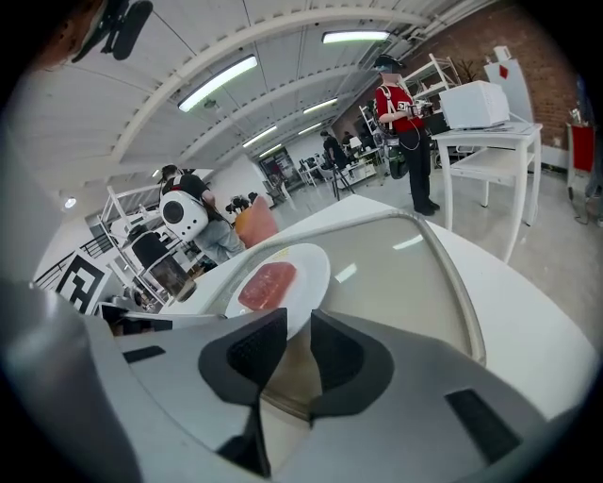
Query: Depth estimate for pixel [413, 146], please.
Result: 0.894 metres
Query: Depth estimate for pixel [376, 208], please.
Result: 0.254 metres
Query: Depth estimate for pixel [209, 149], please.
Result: 3.211 metres
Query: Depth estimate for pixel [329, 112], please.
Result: 4.252 metres
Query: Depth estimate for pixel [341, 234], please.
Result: 0.239 metres
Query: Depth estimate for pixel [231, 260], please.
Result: 0.419 metres
